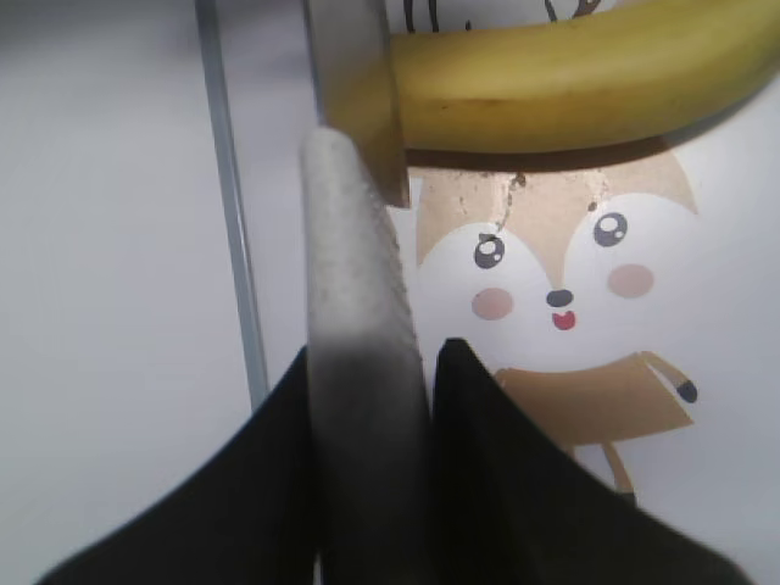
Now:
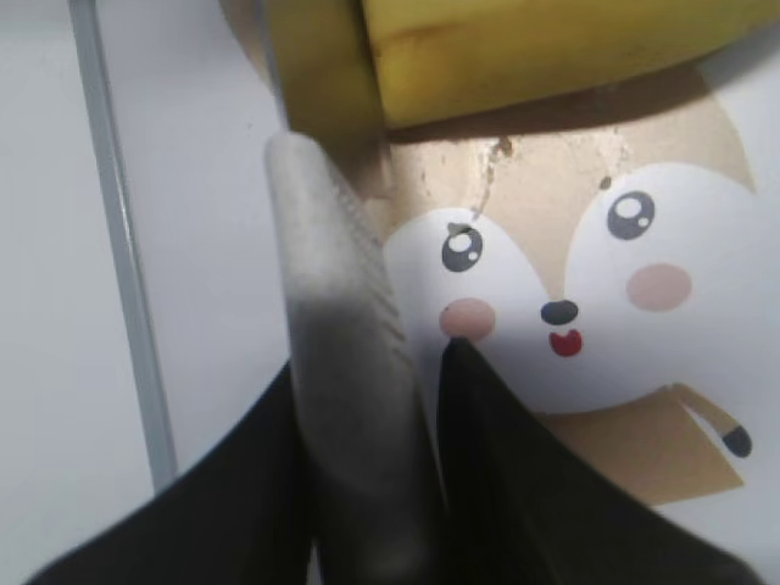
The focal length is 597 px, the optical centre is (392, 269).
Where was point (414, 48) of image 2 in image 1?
[462, 113]
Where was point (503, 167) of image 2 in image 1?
[519, 194]
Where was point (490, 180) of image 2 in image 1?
[509, 203]
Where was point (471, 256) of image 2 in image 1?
[495, 257]
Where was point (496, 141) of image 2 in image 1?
[514, 176]
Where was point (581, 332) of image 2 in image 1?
[575, 312]
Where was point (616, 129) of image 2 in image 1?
[599, 169]
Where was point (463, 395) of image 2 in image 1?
on the gripper
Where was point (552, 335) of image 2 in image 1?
[554, 315]
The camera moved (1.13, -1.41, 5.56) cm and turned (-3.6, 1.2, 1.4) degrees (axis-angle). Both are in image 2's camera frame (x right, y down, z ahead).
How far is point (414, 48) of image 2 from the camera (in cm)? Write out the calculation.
Same point in image 1: (462, 113)
Lens distortion: small
Without the rotation = (462, 113) rotated by (3.6, -1.2, -1.4) degrees = (446, 71)
Parallax in x = 446 - 414 = 32 px
Pixels from centre = 446 - 392 = 54 px
Depth = (focal length · move right - pixels from centre · move ahead) / parallax = (597 · 1.13 - 54 · 5.56) / 32 = (674.61 - 300.24) / 32 = 374.37 / 32 = 11.7 cm
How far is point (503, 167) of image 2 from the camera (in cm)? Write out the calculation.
Same point in image 1: (519, 194)
Lens distortion: small
Without the rotation = (519, 194) rotated by (3.6, -1.2, -1.4) degrees = (505, 153)
Parallax in y = 153 - 167 = -14 px
Pixels from centre = 153 - 269 = -116 px
Depth = (focal length · move down - pixels from centre · move ahead) / parallax = (597 · (-1.41) - (-116) · 5.56) / (-14) = (-841.77 - (-644.96)) / (-14) = -196.81 / (-14) = 14.1 cm
